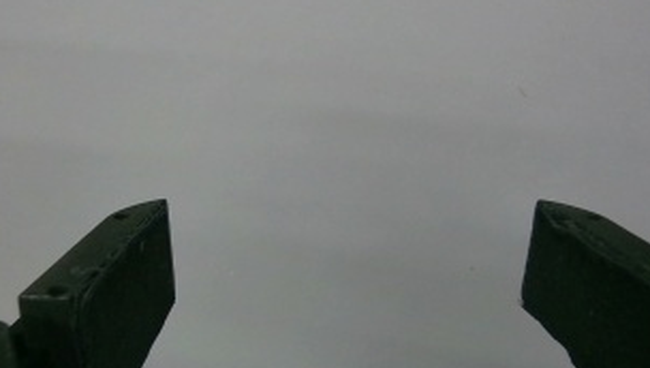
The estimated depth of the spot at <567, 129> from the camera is 7.7 in.
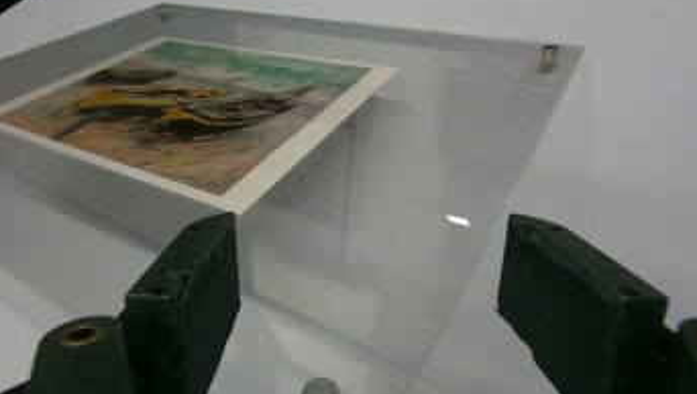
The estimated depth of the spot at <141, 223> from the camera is 8.7 in.
